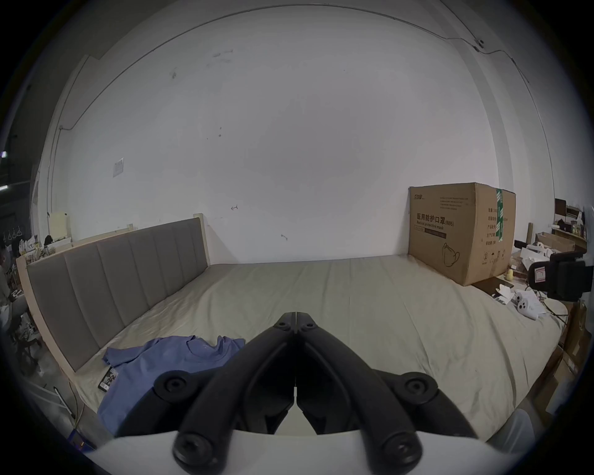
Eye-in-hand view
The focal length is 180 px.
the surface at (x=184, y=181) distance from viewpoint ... 1110 mm
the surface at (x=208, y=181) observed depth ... 1116 mm
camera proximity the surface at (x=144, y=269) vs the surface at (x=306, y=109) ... The surface at (x=144, y=269)
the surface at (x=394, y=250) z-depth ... 1180 mm
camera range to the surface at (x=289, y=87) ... 958 mm
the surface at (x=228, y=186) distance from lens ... 1126 mm
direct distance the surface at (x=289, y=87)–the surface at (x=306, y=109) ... 230 mm
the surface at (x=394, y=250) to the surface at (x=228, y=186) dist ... 1280 mm
